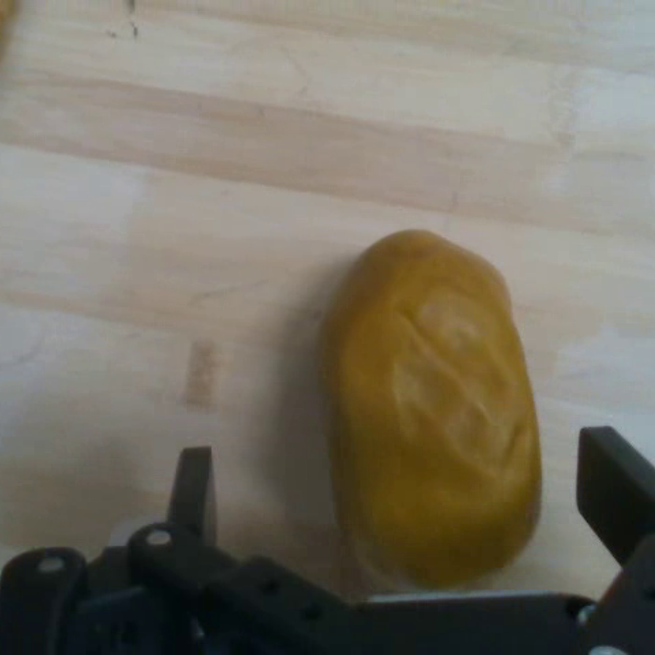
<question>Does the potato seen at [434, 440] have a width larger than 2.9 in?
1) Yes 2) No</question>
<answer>2)</answer>
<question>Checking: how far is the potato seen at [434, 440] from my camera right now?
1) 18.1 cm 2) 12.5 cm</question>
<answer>1)</answer>
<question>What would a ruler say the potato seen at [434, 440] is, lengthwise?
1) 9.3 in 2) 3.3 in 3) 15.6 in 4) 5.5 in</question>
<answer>2)</answer>
